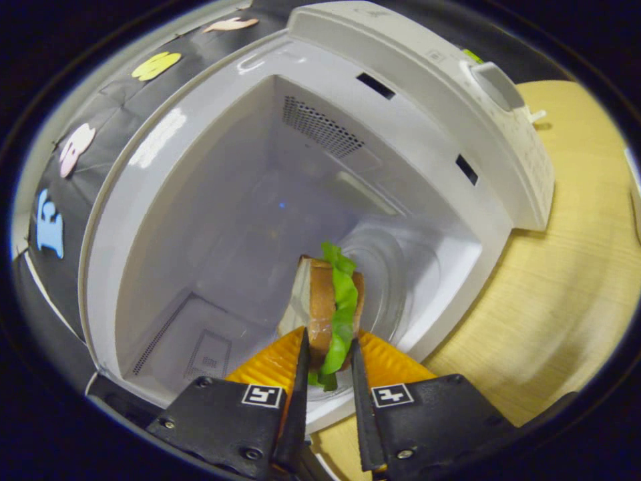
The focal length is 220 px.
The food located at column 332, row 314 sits 11.9 centimetres from the camera.
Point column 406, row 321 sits 14.4 centimetres from the camera.
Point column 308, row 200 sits 34.1 centimetres from the camera.
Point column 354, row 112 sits 8.8 centimetres from the camera.
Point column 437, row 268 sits 15.1 centimetres from the camera.
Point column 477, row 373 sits 9.5 centimetres from the camera.
